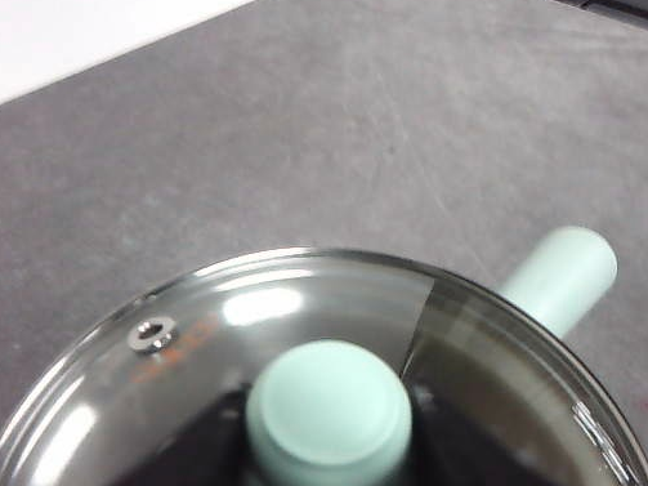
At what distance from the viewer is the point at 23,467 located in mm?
140

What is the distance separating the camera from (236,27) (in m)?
0.624

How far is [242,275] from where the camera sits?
0.174 meters

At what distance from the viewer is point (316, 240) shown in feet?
1.316

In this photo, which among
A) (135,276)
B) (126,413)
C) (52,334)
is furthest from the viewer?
(135,276)

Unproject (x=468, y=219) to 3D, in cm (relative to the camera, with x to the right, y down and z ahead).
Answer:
(10.3, -1.7, 41.9)

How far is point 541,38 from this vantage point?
621 mm

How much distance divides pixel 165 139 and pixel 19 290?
172 millimetres

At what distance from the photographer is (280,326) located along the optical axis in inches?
6.61

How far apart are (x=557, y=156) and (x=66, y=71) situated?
0.438 meters

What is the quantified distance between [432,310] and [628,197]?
13.24 inches

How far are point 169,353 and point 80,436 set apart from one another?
29 mm

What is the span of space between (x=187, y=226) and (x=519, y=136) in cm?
28.4

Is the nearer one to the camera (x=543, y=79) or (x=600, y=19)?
(x=543, y=79)

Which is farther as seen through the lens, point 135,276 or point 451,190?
point 451,190

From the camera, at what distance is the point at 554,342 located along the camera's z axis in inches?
6.21

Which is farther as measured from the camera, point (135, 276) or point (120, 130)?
point (120, 130)

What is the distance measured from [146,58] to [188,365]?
48.2 centimetres

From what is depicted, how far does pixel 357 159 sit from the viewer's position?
0.468 metres

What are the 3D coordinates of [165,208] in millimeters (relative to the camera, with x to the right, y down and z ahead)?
(-113, -25, 420)

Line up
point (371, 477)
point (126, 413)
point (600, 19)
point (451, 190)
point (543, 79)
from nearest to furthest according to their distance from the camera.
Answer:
point (371, 477)
point (126, 413)
point (451, 190)
point (543, 79)
point (600, 19)

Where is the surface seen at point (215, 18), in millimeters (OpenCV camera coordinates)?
(-116, -240, 638)

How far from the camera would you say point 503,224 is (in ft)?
1.364
